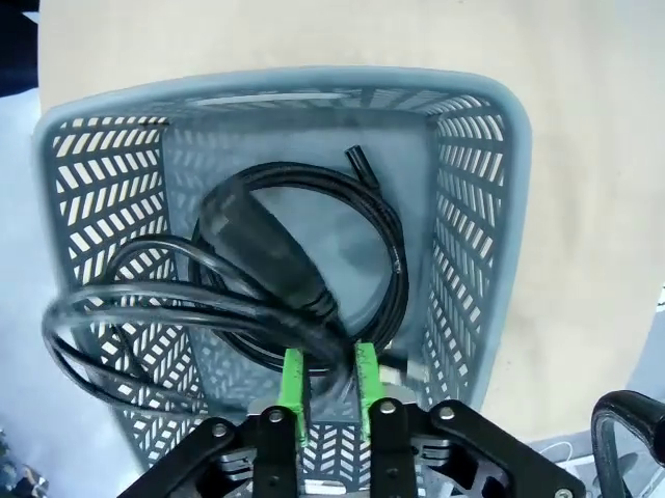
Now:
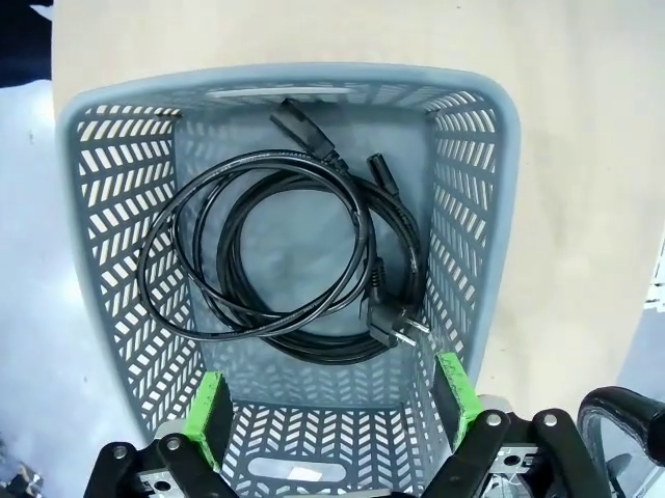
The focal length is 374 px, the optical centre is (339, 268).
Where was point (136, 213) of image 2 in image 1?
[121, 228]
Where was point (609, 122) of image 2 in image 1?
[619, 124]
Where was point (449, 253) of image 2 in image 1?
[453, 268]
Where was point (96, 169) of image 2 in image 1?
[75, 185]
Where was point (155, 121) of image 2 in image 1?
[140, 131]
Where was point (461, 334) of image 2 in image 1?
[466, 356]
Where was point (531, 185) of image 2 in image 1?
[539, 191]
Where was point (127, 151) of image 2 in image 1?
[109, 164]
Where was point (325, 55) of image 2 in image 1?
[318, 56]
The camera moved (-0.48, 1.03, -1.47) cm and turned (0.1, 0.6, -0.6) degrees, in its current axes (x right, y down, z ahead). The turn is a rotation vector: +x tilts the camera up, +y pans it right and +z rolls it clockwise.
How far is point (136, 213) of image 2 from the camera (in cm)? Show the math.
In image 1: (121, 228)
Lens distortion: too large to triangulate
Estimated depth: about 22.6 cm
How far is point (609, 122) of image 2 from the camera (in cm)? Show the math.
In image 1: (619, 124)
Lens distortion: too large to triangulate
Estimated depth: about 24.4 cm
